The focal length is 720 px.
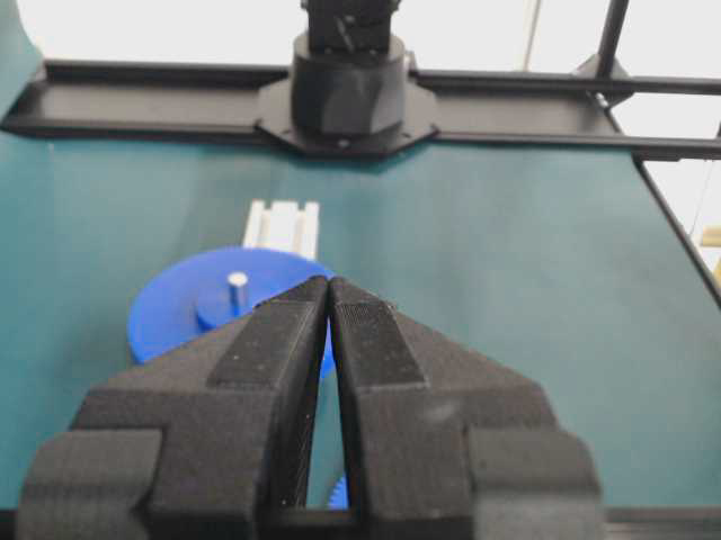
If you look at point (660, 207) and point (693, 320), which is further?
point (660, 207)

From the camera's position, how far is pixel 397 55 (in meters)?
0.77

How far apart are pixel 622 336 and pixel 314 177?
35.8 centimetres

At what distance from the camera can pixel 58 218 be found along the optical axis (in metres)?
0.68

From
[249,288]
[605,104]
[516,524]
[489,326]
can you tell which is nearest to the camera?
[516,524]

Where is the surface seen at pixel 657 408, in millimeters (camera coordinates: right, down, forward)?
(214, 99, 494)

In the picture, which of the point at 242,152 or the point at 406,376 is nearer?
the point at 406,376

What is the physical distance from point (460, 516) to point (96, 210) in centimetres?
67.7

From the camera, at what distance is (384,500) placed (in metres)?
0.08

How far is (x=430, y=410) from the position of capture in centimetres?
9.0

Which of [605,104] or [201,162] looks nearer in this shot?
[201,162]

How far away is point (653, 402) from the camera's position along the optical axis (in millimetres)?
499

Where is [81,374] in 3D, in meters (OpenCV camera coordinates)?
(-0.188, 0.077, 0.507)

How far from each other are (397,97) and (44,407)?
501 mm

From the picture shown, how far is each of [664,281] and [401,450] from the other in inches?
23.48

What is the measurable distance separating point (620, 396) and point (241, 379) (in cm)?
45.9

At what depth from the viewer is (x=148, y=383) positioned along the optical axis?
96 millimetres

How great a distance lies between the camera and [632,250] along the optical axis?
0.66m

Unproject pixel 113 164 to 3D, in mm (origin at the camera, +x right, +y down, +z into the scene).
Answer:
(-256, -110, 783)

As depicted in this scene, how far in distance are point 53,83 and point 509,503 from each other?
39.00 inches

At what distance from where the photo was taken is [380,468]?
81 mm

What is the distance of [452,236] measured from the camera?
67.2 cm

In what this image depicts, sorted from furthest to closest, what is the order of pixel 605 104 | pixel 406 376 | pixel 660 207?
pixel 605 104
pixel 660 207
pixel 406 376
